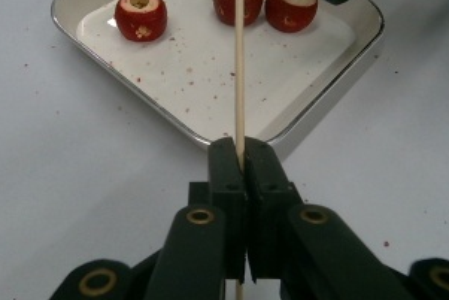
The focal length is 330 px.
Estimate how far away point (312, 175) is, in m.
0.15
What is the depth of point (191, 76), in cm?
17.5
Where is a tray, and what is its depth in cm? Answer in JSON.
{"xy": [185, 79], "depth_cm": 17.3}
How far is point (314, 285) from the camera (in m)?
0.06
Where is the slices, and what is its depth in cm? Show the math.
Pixel: (142, 17)
Edges: (114, 16), (166, 16)
Size in the image = 166 − 114 = 52 px
True size ≈ 2.9 cm
Depth = focal length × true size ÷ size in the image = 330 × 2.9 ÷ 52 = 18.4 cm
